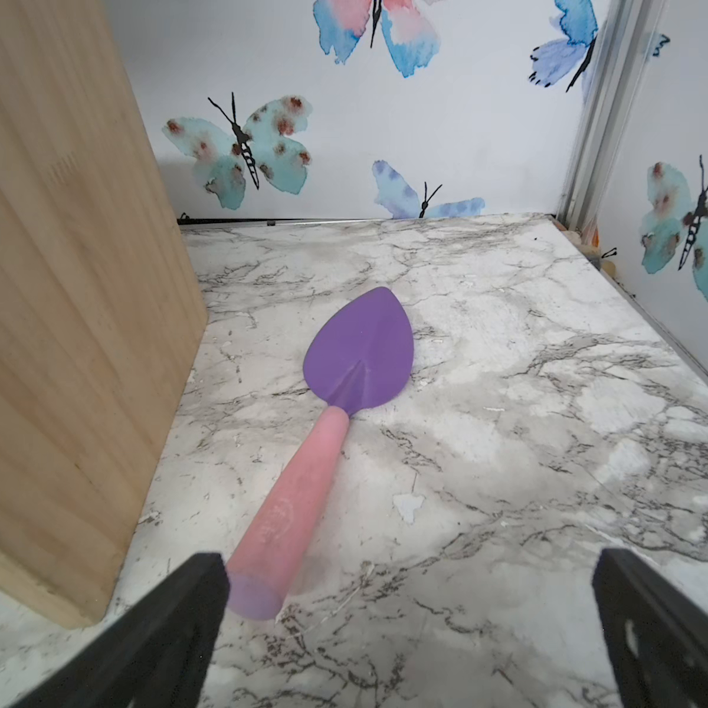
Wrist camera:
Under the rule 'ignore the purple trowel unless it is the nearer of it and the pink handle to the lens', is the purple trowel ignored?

yes

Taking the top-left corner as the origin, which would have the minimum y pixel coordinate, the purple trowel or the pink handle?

the purple trowel

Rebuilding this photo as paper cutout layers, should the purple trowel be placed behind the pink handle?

yes

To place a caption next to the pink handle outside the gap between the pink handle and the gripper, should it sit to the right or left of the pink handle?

left

